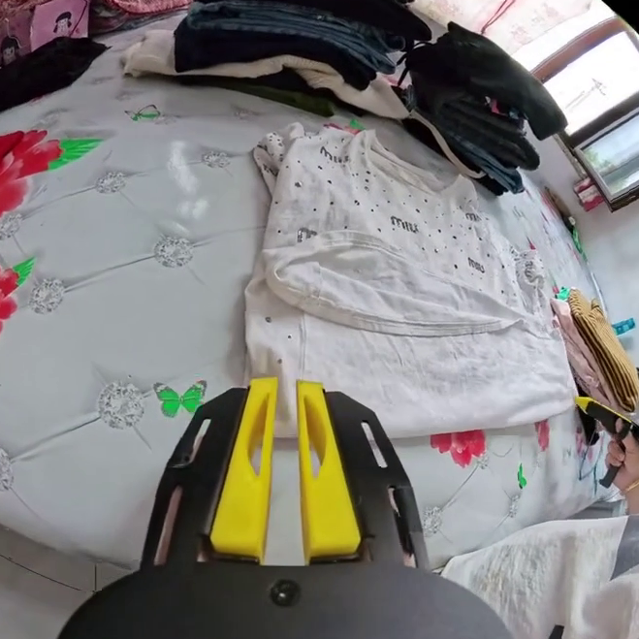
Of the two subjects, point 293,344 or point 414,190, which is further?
point 414,190

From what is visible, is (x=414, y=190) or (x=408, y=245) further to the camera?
(x=414, y=190)

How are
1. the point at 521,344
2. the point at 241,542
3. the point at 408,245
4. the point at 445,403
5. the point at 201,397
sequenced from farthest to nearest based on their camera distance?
the point at 521,344 → the point at 408,245 → the point at 445,403 → the point at 201,397 → the point at 241,542

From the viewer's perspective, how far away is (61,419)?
15.1 centimetres

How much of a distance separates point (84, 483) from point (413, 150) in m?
0.853

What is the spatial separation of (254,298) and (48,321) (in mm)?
207

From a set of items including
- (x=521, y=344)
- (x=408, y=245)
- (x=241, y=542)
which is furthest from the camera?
(x=521, y=344)

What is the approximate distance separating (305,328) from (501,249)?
0.621 m

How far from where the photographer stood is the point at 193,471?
0.066 meters

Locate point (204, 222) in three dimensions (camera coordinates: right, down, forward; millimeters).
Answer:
(-126, -114, 288)

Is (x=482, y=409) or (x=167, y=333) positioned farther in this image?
(x=482, y=409)

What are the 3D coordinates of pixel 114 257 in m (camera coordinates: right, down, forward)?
(-0.202, -0.074, 0.230)

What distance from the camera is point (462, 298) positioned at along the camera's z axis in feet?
1.387

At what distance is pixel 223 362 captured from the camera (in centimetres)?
23.6

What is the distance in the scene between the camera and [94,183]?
24.9cm

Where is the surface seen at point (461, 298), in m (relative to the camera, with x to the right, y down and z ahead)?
(0.230, -0.043, 0.422)

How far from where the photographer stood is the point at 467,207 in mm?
620

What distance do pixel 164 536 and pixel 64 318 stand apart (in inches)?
9.74

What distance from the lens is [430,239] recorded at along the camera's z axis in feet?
1.436

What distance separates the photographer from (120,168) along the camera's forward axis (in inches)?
10.69

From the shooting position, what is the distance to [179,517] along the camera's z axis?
0.170 feet

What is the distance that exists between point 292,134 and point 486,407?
0.508m

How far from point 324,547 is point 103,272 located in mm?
292
